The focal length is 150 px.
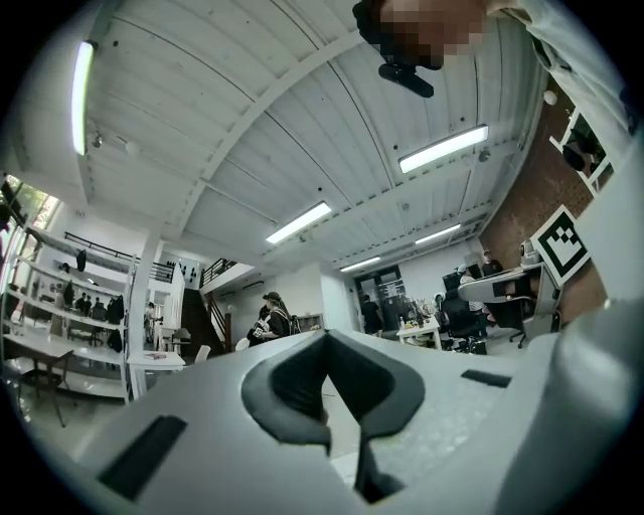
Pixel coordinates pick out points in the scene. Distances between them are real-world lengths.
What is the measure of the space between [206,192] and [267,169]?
957 millimetres

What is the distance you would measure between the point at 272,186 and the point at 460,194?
3650mm

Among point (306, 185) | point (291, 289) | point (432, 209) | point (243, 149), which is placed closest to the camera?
point (243, 149)

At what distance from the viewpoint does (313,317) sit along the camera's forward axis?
149.36 inches

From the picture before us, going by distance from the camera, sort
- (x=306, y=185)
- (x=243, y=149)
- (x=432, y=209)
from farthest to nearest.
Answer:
(x=432, y=209) > (x=306, y=185) > (x=243, y=149)

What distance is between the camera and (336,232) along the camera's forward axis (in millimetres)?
3336

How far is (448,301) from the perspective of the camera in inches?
97.87

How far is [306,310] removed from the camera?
400.1 cm

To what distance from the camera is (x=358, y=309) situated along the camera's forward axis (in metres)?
5.423

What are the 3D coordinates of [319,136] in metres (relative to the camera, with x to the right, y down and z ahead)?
(-0.041, -1.303, 1.399)

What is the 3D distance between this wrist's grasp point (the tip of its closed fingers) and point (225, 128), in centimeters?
192.2

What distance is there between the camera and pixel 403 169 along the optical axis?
148.6 centimetres

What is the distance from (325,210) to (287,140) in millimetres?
952

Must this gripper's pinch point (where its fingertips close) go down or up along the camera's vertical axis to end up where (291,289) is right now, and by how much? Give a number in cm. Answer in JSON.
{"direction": "down", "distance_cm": 93.6}

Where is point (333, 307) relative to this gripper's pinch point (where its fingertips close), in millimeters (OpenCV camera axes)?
(281, 1378, 4041)

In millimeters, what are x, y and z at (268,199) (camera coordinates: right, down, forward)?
(-829, -857, 2143)

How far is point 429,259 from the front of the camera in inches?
190.46

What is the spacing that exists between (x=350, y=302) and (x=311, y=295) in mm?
1719

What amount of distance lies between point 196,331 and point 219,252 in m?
3.634

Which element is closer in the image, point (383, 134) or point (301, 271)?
point (383, 134)

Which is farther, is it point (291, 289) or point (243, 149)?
point (291, 289)

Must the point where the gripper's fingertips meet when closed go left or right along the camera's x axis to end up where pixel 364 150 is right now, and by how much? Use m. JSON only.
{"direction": "right", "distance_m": 0.496}

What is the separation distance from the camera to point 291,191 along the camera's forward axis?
2.074m

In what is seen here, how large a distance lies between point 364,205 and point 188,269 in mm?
7354

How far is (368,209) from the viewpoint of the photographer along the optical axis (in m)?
2.426

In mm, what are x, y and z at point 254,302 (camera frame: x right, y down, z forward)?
(-2451, 1629, 5015)

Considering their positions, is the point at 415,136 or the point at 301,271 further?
the point at 301,271
